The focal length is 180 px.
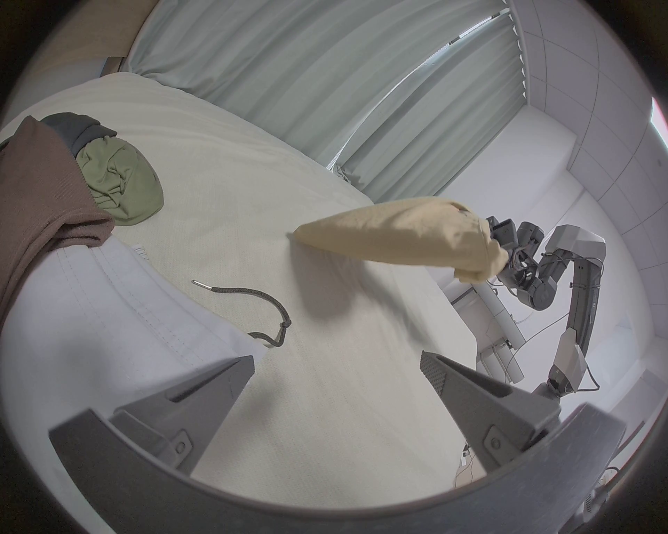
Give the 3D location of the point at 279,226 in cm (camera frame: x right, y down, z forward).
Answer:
(-9.0, -6.9, 29.1)

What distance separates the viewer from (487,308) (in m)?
1.893

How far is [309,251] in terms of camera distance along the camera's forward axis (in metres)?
0.303

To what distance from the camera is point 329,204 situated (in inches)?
22.12

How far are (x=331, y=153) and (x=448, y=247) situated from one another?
49.49 inches

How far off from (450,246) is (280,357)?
212 millimetres

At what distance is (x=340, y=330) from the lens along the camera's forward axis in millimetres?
230

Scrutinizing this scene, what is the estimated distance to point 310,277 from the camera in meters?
0.261

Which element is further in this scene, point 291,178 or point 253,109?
point 253,109

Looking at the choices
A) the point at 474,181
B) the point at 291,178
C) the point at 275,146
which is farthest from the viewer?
the point at 474,181

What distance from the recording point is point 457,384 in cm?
6.0

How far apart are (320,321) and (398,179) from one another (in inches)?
69.63

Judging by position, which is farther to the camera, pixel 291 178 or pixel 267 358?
pixel 291 178

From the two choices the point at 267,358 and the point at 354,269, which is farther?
the point at 354,269

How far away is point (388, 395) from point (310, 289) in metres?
0.178

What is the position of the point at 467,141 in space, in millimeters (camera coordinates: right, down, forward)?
(1392, -1322, 1369)

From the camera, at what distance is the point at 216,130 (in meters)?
0.385

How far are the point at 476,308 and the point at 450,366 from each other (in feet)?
8.979

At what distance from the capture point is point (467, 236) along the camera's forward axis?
0.184 meters

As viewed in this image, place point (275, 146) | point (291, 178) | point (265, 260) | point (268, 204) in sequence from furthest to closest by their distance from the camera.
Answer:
point (275, 146) → point (291, 178) → point (268, 204) → point (265, 260)

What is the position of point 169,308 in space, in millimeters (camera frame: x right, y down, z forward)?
(-101, 25, 85)

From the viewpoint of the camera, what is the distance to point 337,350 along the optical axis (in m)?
0.204

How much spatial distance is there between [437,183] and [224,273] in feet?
7.322
